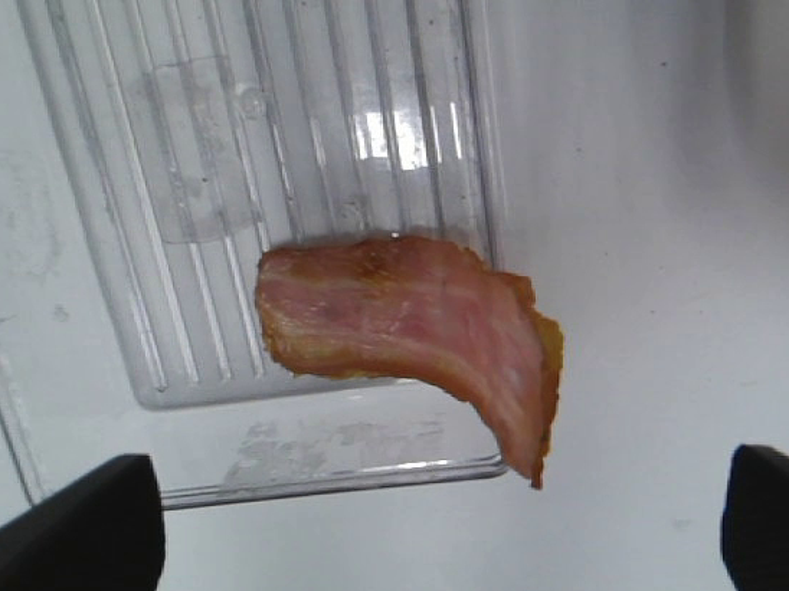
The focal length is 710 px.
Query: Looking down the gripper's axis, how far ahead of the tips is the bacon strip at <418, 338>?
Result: 3.9 inches
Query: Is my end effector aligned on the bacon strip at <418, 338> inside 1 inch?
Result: yep
